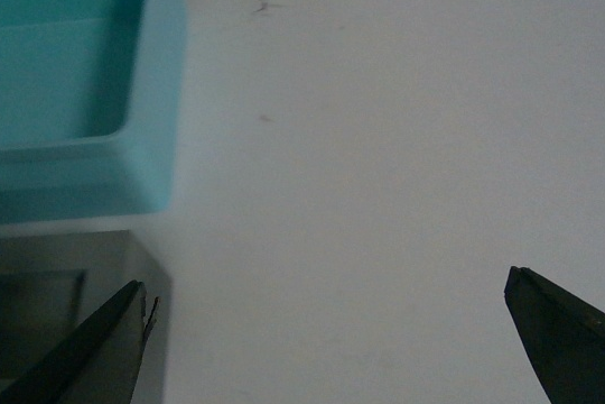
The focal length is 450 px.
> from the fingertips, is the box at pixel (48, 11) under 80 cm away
Yes
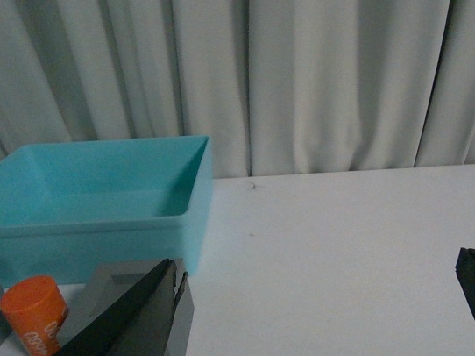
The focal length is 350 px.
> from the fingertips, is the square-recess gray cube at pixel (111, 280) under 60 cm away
Yes
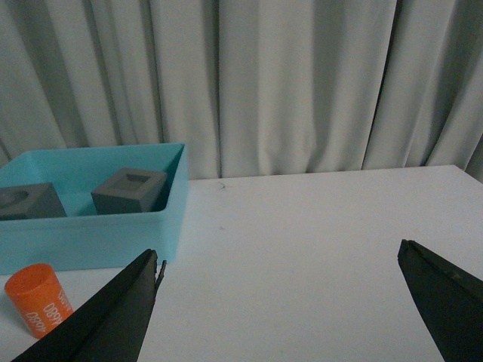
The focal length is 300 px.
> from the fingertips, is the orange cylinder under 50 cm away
Yes
